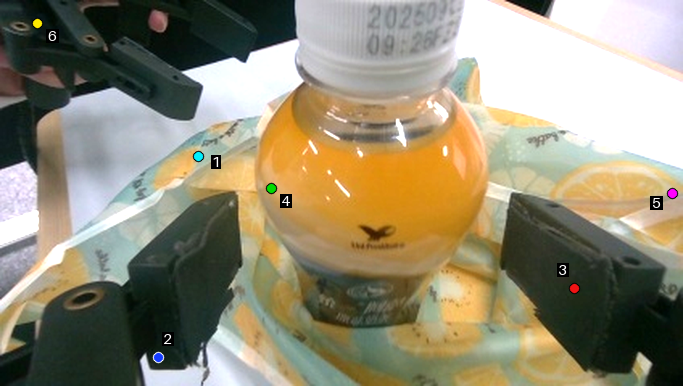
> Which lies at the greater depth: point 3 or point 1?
point 1
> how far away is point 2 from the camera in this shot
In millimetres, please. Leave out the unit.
65
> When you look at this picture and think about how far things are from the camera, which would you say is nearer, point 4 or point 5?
point 4
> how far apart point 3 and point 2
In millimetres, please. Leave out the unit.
83
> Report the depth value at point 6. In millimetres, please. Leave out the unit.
150
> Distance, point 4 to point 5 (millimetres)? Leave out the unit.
167
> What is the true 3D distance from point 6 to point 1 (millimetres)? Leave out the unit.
94
